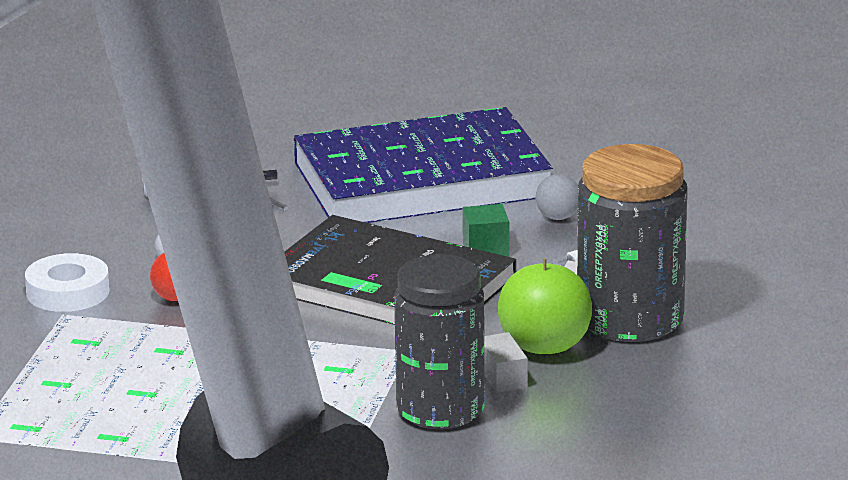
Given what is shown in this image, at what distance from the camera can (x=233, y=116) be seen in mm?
2022

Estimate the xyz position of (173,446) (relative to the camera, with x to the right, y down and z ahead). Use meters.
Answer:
(-0.193, 0.159, 2.569)

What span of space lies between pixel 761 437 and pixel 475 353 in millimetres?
230

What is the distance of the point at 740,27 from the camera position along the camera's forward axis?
3.29 metres

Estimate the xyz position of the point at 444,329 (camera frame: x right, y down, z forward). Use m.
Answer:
(0.016, 0.068, 2.542)

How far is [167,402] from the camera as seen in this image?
8.632 ft

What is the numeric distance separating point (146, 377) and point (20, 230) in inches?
11.70

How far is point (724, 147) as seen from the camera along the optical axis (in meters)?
3.04

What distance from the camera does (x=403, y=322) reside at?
8.380 feet

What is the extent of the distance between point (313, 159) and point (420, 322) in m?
0.45

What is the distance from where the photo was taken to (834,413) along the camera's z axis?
8.536 ft

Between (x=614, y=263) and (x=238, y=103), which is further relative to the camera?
(x=614, y=263)

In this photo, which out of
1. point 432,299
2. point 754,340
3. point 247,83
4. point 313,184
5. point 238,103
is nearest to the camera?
point 238,103

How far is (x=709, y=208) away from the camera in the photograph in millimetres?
2928

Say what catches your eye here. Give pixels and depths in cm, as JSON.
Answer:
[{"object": "block", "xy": [504, 363], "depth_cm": 262.9}, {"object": "book", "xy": [421, 165], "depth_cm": 294.9}]

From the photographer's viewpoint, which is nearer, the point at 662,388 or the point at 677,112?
the point at 662,388

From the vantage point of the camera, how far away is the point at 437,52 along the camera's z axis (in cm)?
324.3

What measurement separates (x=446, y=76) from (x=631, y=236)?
0.57 m
